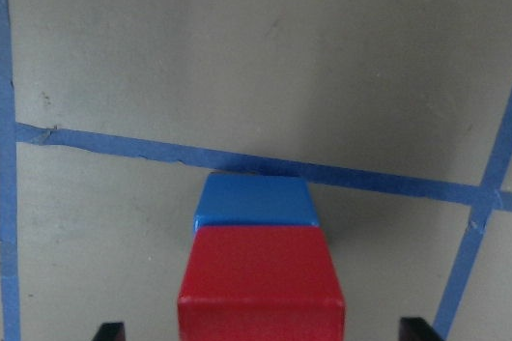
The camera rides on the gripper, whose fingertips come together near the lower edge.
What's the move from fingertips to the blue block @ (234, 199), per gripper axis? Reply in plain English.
0.8 cm left, 4.1 cm up and 3.5 cm forward, relative to the hand.

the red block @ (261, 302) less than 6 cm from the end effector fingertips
yes

